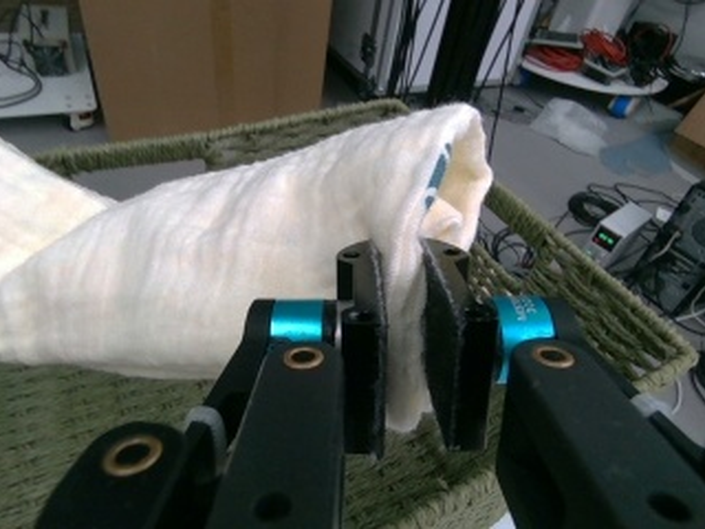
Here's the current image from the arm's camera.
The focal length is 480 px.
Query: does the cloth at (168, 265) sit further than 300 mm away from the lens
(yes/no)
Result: No
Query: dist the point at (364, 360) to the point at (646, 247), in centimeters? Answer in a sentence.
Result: Measured in 3D, the distance from the point at (364, 360) to the point at (646, 247) is 161.7 cm.
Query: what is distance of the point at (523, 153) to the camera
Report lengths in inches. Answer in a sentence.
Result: From where the picture was taken, the point at (523, 153) is about 80.1 in away.
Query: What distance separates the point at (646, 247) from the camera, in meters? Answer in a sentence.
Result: The depth of the point at (646, 247) is 1.435 m.
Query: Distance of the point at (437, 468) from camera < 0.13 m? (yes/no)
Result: No
